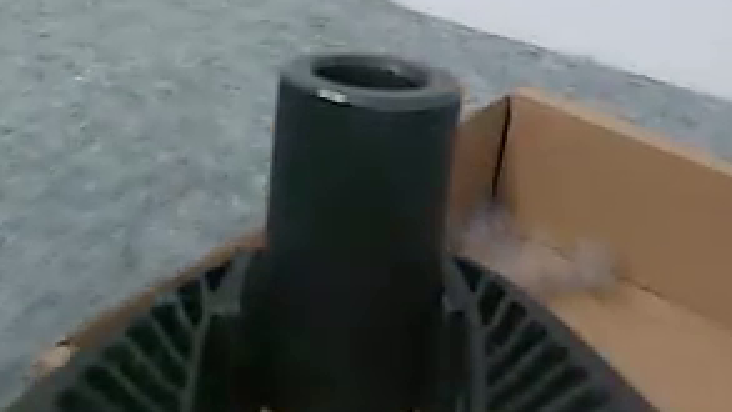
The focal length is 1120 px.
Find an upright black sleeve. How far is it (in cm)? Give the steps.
Pixel: (361, 201)
Edge pixels: (264, 235), (443, 249)
Span in the image = √((443 - 264)² + (249 - 235)²) = 180 px
Actual span ≈ 1.8 cm
Distance from the camera = focal length · actual span / span in the image = 1120 · 1.8 / 180 = 11.2 cm
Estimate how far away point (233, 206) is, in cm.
33.9
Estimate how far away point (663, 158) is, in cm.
28.7
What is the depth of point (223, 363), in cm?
10.8
